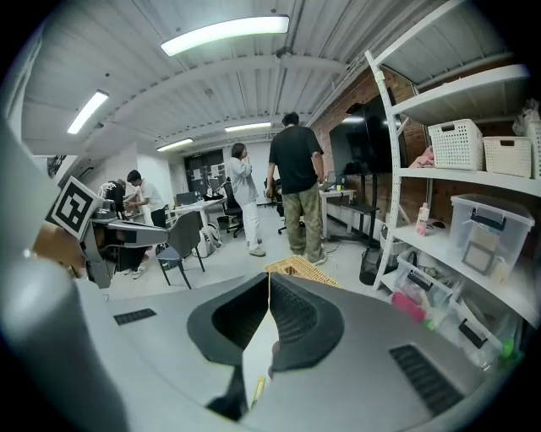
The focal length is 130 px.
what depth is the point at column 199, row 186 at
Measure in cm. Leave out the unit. 479.0
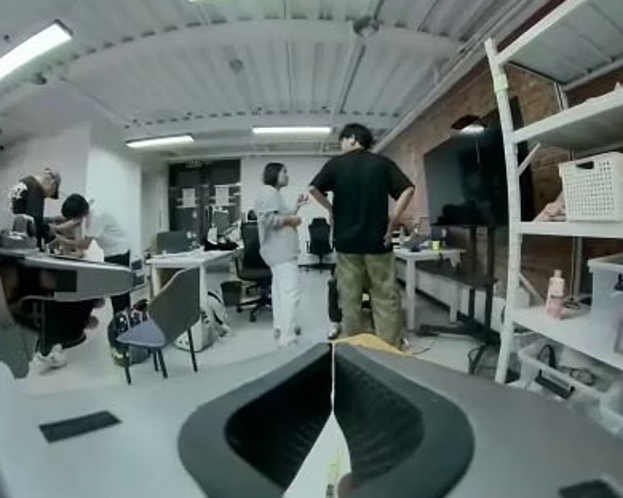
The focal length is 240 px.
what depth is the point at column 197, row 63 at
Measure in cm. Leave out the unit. 217.6
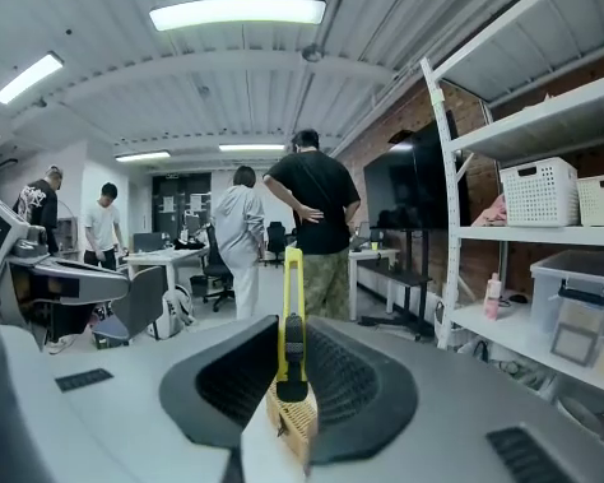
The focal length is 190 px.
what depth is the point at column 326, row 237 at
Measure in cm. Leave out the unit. 126.6
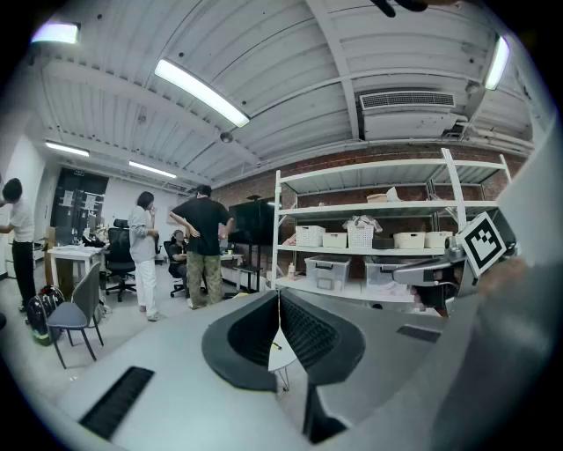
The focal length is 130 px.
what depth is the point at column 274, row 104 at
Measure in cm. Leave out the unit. 141.0
